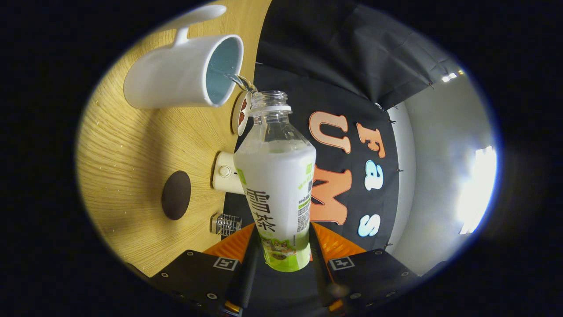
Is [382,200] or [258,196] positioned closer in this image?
[258,196]

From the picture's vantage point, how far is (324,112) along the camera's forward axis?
0.859m

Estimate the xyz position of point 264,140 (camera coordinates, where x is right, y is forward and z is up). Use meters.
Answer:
(-0.012, 0.082, 0.016)

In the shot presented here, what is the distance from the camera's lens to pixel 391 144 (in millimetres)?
1050

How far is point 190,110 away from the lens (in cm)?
21.2

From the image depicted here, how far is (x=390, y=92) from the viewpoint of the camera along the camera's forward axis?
0.922 m

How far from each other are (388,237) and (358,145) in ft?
3.170

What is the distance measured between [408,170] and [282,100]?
6.335ft

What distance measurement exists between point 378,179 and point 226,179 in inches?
38.77

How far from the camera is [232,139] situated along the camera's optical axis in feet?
1.891

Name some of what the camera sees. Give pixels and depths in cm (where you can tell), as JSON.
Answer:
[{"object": "wooden table", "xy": [132, 145]}, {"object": "round dark brown coaster", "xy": [175, 195], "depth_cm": 19.7}, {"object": "clear plastic bottle", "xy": [278, 185]}, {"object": "white mug", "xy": [185, 75]}, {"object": "button", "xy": [225, 172], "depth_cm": 37.5}]

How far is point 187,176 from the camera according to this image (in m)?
0.241

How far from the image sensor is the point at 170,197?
0.179m

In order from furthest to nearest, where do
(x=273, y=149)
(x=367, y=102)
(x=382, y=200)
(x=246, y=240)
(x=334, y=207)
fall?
(x=367, y=102)
(x=382, y=200)
(x=334, y=207)
(x=246, y=240)
(x=273, y=149)

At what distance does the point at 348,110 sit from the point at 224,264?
113.8 centimetres

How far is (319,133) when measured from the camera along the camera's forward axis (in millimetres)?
807

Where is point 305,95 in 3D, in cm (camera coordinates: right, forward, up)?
(13.3, 84.6, 52.2)

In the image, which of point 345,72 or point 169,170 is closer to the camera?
point 169,170
